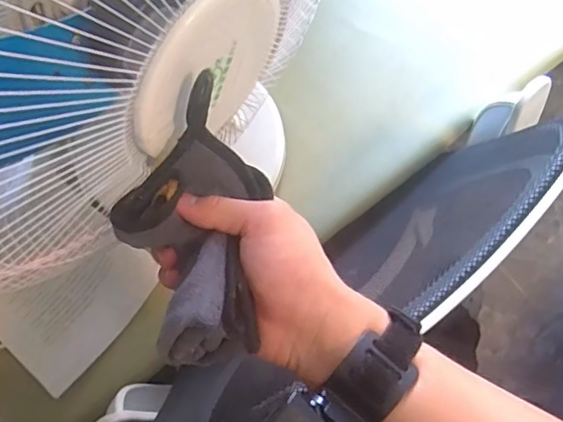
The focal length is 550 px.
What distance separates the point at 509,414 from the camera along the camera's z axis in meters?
0.284

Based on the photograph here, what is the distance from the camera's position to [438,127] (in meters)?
0.673

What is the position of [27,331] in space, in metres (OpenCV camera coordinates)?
(-0.294, 0.139, 0.631)

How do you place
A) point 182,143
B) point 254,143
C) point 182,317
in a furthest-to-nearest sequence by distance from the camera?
point 254,143, point 182,143, point 182,317

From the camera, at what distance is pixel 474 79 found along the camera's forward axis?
0.696m

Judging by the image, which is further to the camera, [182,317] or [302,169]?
[302,169]

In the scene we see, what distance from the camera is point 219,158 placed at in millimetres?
337

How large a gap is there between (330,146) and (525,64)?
0.912 feet

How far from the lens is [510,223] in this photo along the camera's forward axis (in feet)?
1.444

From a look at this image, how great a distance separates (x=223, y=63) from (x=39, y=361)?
0.462 meters

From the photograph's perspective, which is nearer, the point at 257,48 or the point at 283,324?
the point at 283,324

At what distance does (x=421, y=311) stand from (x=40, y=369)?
0.436m

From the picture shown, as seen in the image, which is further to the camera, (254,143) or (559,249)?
(559,249)

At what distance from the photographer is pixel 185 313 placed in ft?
0.932

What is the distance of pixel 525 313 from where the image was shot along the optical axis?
127.1cm

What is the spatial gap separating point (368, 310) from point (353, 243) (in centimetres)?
36.4

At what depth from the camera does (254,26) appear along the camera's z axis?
323 millimetres

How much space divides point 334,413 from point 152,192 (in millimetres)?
162

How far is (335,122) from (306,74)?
0.070 metres

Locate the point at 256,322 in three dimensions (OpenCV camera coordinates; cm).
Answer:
(-1.4, 6.4, 31.3)

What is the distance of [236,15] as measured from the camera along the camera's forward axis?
29.9 centimetres

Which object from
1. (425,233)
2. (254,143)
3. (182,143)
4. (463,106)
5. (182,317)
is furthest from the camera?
(425,233)

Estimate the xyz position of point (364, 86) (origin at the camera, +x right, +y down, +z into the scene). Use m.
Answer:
(0.106, -0.159, 0.694)
